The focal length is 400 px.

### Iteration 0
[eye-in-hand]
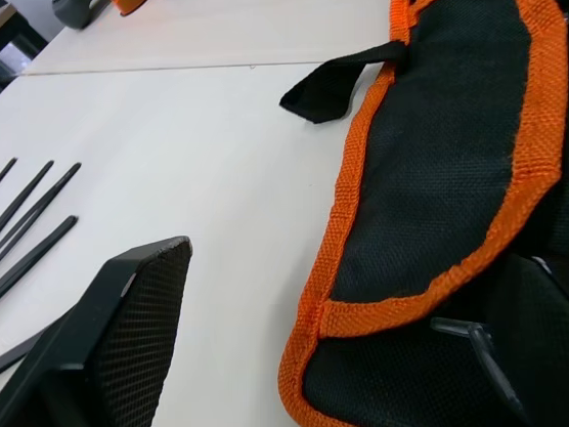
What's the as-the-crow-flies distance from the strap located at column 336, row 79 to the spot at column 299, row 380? Around 12.3 centimeters
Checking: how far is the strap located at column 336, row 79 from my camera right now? Around 17.2 centimeters
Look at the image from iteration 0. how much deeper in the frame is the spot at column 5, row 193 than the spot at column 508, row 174 Around 23.5 centimeters

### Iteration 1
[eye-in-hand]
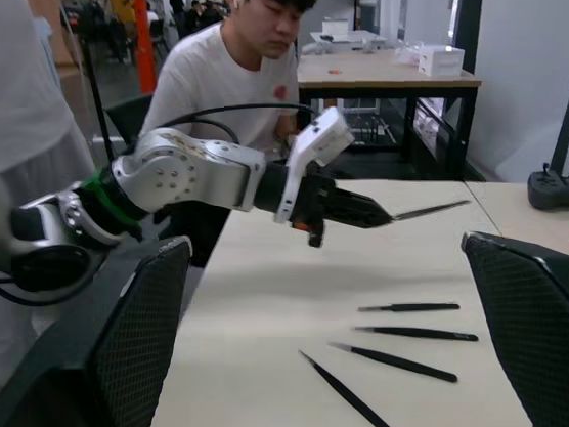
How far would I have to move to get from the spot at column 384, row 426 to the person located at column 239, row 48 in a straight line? Around 83.9 centimeters

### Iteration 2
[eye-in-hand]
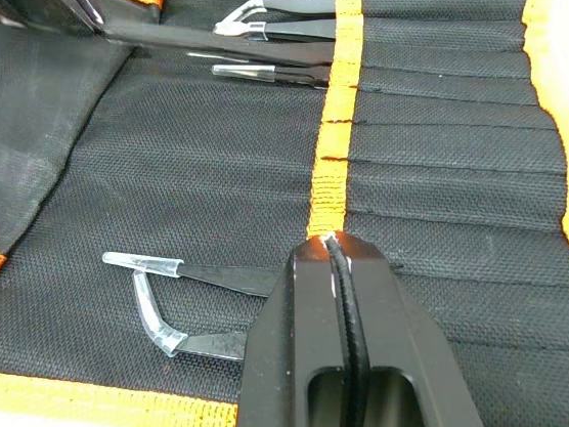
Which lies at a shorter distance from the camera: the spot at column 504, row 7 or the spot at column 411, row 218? The spot at column 411, row 218
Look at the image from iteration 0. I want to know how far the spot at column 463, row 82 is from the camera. Around 13.0 centimeters
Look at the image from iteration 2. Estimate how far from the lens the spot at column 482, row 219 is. Around 10.2 centimeters
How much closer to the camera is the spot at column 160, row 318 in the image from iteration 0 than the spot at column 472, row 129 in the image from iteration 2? 3.4 centimeters
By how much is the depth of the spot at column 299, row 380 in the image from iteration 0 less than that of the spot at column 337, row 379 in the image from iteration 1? 24.2 centimeters
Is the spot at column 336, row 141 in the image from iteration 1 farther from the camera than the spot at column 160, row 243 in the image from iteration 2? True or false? True
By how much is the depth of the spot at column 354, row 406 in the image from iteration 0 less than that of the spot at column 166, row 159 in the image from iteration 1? 24.9 centimeters
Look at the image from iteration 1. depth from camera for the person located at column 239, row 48 Around 92.0 centimeters
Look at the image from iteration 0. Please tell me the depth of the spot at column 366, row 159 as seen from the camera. Around 14.0 centimeters
